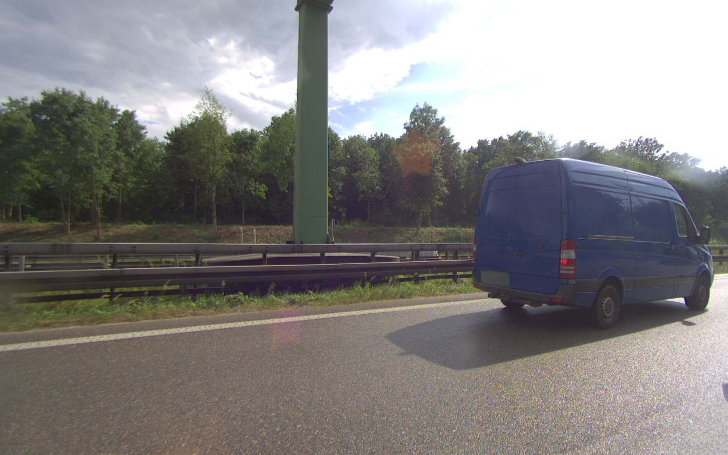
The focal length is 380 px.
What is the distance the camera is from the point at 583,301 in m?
5.91

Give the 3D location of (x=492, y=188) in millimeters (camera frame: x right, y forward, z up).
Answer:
(2073, 6167, 593)

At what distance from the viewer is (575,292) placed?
5691 millimetres

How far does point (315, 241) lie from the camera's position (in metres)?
9.32

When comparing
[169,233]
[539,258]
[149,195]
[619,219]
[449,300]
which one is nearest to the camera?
[539,258]

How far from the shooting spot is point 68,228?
45.2m

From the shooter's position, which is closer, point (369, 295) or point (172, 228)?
point (369, 295)

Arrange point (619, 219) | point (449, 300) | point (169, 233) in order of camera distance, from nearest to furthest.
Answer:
point (619, 219) < point (449, 300) < point (169, 233)

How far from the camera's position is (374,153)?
60028mm

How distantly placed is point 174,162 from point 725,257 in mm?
62208

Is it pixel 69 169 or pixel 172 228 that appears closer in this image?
pixel 69 169

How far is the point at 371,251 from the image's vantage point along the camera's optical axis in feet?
30.6

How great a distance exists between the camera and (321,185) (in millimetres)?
9450

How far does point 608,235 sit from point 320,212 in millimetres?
5997

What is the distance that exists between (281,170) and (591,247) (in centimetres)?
4034

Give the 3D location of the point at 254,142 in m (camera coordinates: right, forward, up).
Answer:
(-14.65, 51.88, 10.99)

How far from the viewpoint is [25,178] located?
46.3 metres

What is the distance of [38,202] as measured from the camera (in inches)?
2280

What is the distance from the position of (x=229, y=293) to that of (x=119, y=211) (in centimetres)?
6509

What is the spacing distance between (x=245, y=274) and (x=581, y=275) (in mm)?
5848

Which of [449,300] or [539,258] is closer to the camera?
[539,258]

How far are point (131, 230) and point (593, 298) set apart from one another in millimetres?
51439

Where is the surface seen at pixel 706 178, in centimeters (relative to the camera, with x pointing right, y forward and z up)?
(6454, 7174, 892)
